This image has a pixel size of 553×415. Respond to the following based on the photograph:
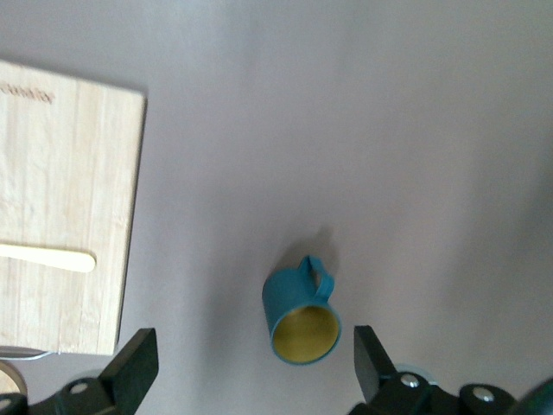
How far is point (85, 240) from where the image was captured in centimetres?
37.7

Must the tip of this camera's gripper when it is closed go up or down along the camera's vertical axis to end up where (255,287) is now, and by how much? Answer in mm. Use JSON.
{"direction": "down", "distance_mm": 45}

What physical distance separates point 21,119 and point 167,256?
20.6 cm

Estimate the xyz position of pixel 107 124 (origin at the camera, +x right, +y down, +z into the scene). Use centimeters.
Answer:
(-17.8, -8.8, 34.5)

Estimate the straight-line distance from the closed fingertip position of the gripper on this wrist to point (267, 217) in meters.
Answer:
0.263

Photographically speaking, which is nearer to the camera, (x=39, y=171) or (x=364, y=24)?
(x=39, y=171)

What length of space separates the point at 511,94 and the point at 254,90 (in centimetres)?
33.6

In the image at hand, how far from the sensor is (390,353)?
1.683ft

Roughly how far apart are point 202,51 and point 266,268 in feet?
0.881

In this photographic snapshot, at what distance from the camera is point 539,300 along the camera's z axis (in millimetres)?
537

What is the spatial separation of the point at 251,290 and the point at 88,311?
0.200m

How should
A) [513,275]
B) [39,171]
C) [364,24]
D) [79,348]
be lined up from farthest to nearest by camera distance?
1. [513,275]
2. [79,348]
3. [364,24]
4. [39,171]

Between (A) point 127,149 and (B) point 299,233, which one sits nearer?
(A) point 127,149

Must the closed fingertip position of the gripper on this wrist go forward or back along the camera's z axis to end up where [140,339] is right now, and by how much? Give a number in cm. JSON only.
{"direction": "back", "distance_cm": 2.9}

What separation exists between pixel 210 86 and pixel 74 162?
0.542 ft

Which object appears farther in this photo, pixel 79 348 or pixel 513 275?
pixel 513 275

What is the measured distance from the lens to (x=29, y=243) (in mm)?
367

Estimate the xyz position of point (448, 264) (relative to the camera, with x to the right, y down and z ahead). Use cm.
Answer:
(24.9, 8.3, 48.9)

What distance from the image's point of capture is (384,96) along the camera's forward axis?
40.3 centimetres

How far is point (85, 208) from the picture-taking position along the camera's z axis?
0.366 m

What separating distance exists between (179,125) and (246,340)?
0.299m

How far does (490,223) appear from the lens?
48.5 cm

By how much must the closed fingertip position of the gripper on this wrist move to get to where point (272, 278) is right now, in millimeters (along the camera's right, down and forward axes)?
(3, 30, 264)

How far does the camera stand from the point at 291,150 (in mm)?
403

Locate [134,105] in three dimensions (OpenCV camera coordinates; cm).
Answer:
(-15.0, -10.8, 34.6)

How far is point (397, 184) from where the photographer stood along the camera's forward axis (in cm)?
44.1

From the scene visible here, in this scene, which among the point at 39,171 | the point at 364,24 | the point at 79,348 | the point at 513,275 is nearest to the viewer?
the point at 39,171
